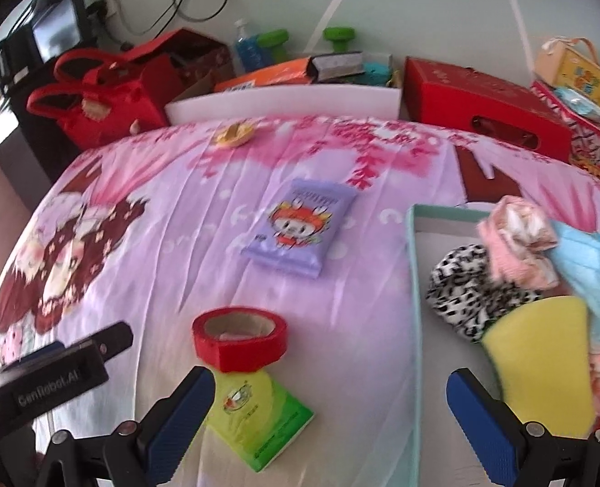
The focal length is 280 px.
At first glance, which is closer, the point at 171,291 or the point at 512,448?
the point at 512,448

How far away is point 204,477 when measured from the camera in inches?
4.68

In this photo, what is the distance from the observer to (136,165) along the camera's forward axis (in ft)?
1.199

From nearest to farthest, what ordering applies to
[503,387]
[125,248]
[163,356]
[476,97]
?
[503,387]
[163,356]
[125,248]
[476,97]

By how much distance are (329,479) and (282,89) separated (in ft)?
1.541

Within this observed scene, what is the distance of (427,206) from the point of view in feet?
0.662

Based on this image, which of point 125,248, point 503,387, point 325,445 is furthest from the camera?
point 125,248

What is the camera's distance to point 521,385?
0.312 feet

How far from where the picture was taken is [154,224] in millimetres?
266

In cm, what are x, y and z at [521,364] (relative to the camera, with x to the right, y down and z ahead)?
(11.1, 5.7, 9.8)

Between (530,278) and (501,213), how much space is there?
0.152 feet

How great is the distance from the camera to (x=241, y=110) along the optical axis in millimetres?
429

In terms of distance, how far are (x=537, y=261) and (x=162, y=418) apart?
0.199 m

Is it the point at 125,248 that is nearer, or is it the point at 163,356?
the point at 163,356

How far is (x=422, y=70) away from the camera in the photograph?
42.8cm

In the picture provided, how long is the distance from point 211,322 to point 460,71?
666 mm

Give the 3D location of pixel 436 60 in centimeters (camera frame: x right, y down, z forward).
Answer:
(31.1, -47.2, 52.5)

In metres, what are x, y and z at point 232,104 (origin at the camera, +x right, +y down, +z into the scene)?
(-0.117, -0.238, 0.425)

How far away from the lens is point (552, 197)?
239 millimetres

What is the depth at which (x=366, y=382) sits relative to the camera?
151mm

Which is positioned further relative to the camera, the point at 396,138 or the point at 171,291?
the point at 396,138

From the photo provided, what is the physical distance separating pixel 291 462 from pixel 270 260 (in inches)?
5.45

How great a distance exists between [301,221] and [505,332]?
16.5 centimetres
